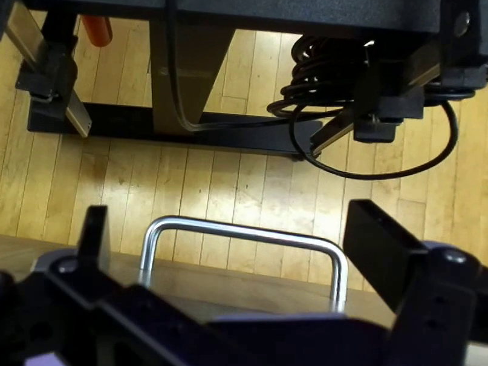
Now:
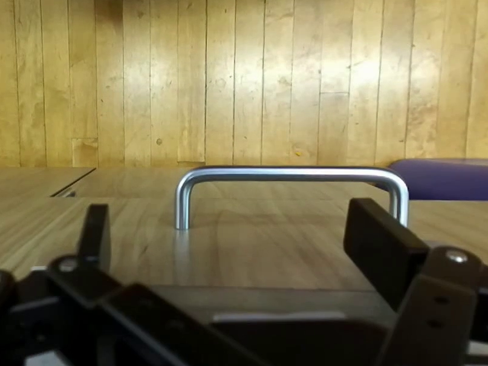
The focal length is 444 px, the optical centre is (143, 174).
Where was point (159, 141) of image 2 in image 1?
hidden
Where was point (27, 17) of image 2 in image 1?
[15, 165]
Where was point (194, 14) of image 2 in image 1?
[171, 189]
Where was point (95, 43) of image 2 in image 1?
[74, 199]
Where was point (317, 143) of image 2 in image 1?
hidden
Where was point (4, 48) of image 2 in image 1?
out of view
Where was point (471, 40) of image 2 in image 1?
hidden
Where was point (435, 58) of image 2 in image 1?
hidden
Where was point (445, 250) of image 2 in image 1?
on the gripper
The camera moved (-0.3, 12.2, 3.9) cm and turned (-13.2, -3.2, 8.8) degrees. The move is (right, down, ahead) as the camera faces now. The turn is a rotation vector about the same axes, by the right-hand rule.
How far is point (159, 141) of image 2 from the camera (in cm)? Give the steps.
In image 1: hidden, so can't triangulate
Depth ≈ 91.1 cm
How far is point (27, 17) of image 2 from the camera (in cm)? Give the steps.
In image 1: (15, 165)
Lens distortion: small
Without the rotation = (15, 165) rotated by (13.2, 3.2, -8.8) degrees = (31, 80)
Disparity in y = 80 − 17 = 63 px
Pixels from centre = 80 − 174 = -94 px
Depth = (focal length × move down − pixels from centre × move ahead) ÷ disparity = (444 × 12.2 − (-94) × 3.9) ÷ 63 = (5416.8 − (-366.6)) ÷ 63 = 5783.4 ÷ 63 = 91.8 cm
